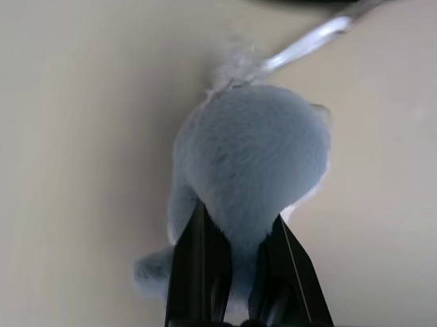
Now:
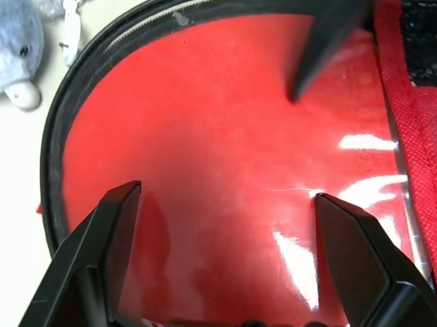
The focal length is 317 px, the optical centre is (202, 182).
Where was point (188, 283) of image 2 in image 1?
out of view
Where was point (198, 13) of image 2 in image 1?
out of view
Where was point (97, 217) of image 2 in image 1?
on the gripper
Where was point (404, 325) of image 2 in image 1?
on the gripper
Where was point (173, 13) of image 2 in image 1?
out of view
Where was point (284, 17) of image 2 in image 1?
out of view
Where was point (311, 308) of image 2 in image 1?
out of view
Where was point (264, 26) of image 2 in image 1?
out of view
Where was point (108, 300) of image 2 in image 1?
on the gripper
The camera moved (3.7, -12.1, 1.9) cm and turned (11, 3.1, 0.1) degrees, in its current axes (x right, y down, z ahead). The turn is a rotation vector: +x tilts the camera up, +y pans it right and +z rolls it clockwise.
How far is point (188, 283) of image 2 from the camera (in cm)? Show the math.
In image 1: out of view, so can't triangulate
Depth by eye ≈ 12.9 cm
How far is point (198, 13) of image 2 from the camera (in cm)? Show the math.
In image 1: out of view, so can't triangulate
Depth by eye ≈ 15.9 cm
